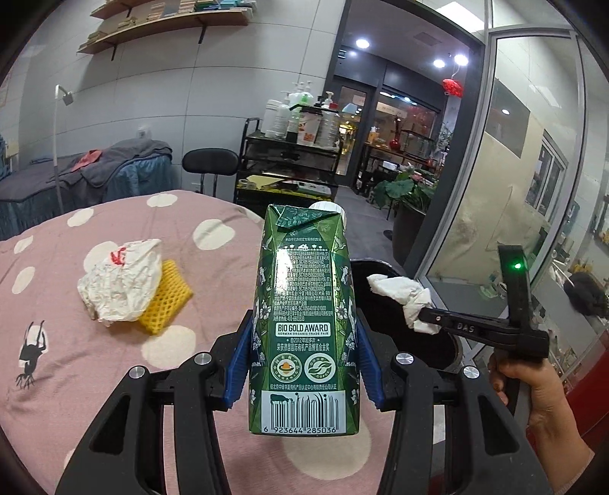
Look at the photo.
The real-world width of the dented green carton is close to 0.047 m.
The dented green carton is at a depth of 0.100 m.
